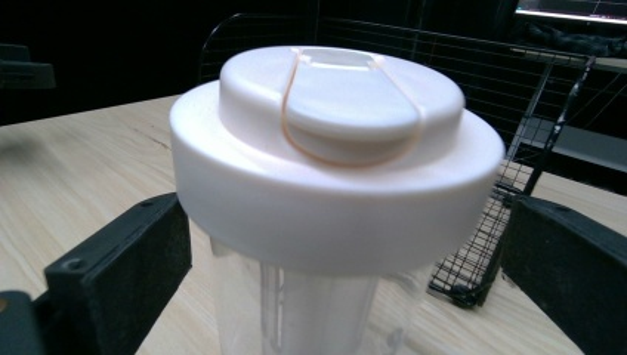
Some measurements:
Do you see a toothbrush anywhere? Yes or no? No
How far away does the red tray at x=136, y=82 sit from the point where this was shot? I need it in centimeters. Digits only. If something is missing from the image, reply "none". none
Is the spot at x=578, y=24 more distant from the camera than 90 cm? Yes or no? Yes
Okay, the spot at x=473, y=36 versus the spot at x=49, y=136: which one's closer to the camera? spot at x=49, y=136
